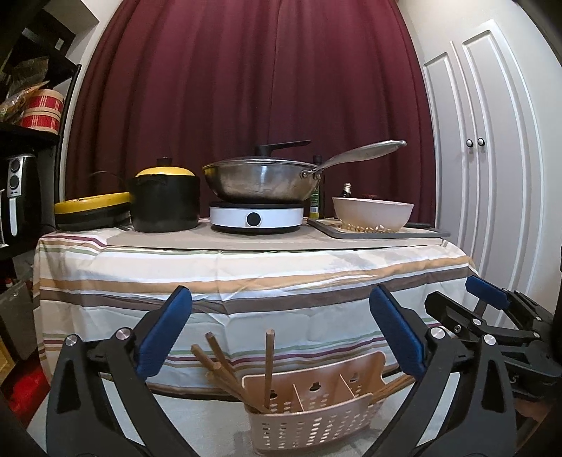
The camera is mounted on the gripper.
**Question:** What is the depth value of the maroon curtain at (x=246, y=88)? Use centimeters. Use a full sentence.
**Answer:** The scene depth at the maroon curtain at (x=246, y=88) is 79.4 cm.

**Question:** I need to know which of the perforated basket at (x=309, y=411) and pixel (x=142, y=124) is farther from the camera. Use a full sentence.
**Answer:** Checking the perforated basket at (x=309, y=411) against pixel (x=142, y=124), the farther from the camera turns out to be pixel (x=142, y=124).

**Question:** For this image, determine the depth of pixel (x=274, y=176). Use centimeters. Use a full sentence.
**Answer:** The distance from the camera to pixel (x=274, y=176) is 44.6 cm.

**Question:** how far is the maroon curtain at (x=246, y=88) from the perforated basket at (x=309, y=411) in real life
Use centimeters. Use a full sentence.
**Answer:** From the perforated basket at (x=309, y=411) to the maroon curtain at (x=246, y=88) it is 103.0 cm.

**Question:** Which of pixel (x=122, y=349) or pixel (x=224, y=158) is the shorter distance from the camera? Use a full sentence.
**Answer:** Of pixel (x=122, y=349) and pixel (x=224, y=158), the lower depth value goes to pixel (x=122, y=349).

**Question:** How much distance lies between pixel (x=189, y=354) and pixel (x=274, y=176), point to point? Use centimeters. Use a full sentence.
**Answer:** The distance from pixel (x=189, y=354) to pixel (x=274, y=176) is 41.5 cm.

